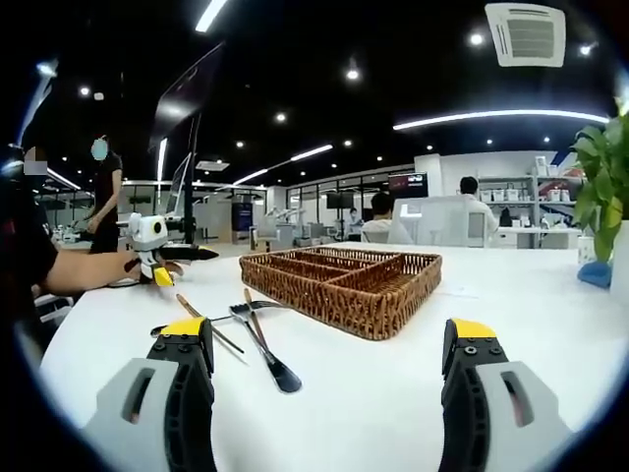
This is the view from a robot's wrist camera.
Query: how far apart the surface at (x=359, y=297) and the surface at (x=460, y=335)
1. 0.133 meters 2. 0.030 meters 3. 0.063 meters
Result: 1
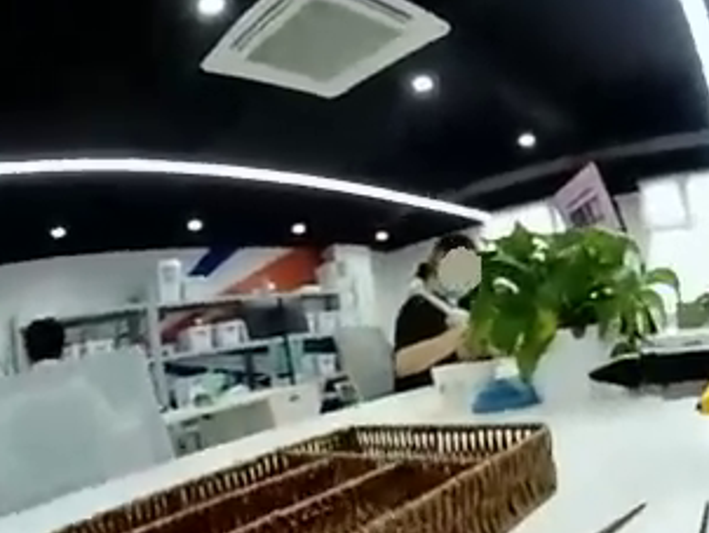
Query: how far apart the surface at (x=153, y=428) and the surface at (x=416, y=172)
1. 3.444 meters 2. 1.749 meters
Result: 1
